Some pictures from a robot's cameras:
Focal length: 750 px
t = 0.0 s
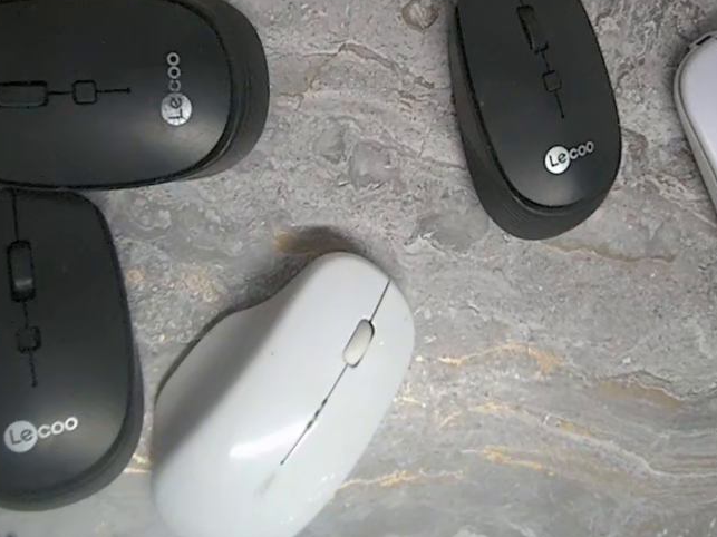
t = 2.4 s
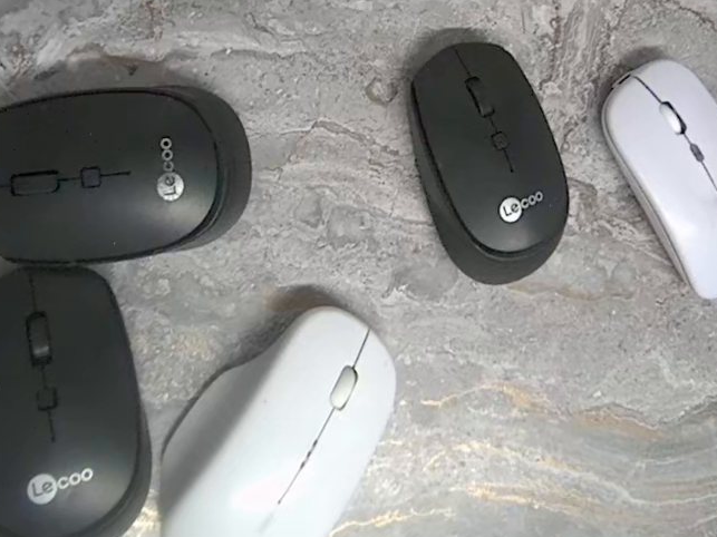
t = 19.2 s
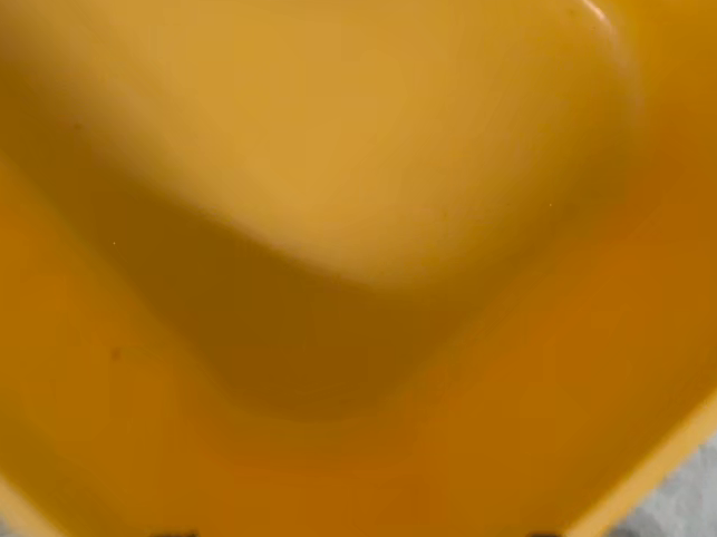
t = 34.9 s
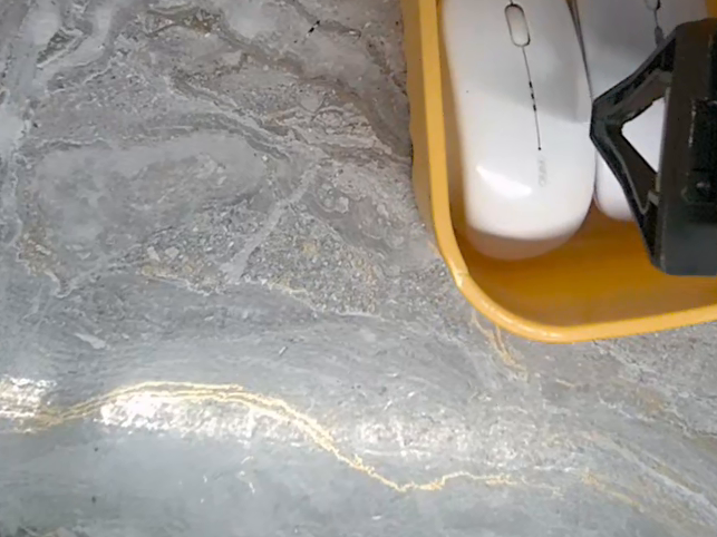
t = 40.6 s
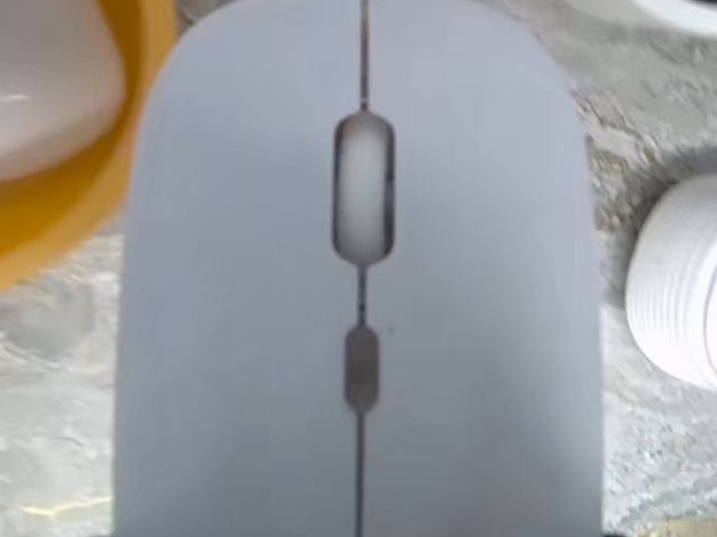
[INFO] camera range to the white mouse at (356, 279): 8cm
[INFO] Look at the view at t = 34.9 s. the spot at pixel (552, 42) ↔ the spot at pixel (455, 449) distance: 16cm
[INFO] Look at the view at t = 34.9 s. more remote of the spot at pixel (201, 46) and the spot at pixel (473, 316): the spot at pixel (473, 316)
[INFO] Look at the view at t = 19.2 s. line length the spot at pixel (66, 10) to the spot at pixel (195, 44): 3cm
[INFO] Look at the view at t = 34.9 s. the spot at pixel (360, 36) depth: 29cm
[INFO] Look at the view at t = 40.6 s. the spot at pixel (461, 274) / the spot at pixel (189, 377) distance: 3cm
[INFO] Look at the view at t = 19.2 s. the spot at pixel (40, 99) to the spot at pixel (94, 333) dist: 5cm
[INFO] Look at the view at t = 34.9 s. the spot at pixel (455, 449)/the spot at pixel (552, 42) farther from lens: the spot at pixel (455, 449)
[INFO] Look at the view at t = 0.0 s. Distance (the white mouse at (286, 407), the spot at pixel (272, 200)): 7cm
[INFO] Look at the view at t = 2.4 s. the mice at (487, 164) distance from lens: 30cm
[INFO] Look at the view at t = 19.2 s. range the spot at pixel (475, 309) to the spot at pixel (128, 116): 10cm
